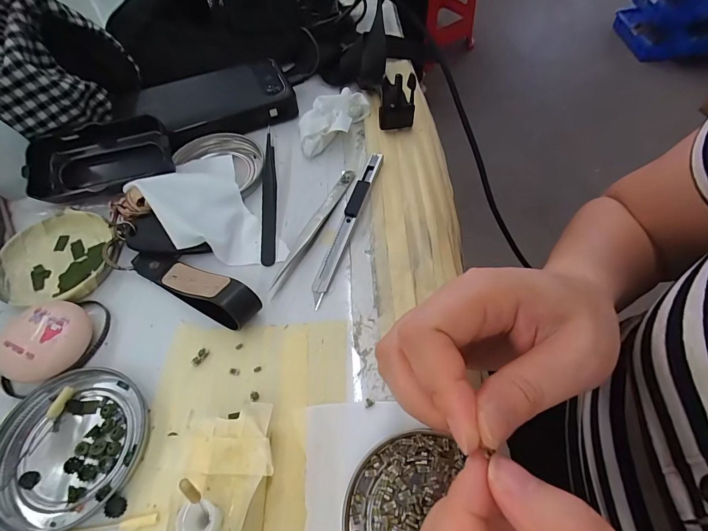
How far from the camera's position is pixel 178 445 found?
0.173m

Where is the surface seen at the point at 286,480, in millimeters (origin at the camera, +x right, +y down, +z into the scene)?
(-34, 110, 189)

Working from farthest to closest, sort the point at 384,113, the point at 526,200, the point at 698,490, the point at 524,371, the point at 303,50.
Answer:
the point at 526,200
the point at 303,50
the point at 384,113
the point at 698,490
the point at 524,371

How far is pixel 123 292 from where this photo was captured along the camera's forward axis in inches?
9.92

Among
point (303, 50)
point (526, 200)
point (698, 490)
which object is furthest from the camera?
point (526, 200)

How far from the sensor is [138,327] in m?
0.241

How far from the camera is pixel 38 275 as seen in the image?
0.863 ft

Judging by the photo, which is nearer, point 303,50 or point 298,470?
point 298,470

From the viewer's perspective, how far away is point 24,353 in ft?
0.751

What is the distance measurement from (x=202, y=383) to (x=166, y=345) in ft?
0.122

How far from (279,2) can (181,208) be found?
0.271 metres

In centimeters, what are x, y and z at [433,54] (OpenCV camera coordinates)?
(8.9, -23.4, 41.0)

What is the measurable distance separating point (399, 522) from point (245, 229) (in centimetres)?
20.7

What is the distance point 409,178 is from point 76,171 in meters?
0.271

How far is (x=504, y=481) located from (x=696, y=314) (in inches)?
5.83

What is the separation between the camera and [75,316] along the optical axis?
242mm

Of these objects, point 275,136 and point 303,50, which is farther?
point 303,50

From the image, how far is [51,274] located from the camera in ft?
0.868

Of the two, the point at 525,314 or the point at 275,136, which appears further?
the point at 275,136

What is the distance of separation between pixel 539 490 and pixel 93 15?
2.638 feet

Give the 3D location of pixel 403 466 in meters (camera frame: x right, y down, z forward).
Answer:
(0.025, 0.101, 0.187)

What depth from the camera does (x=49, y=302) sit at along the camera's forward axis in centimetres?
24.9

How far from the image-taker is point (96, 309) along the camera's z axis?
24.6 centimetres
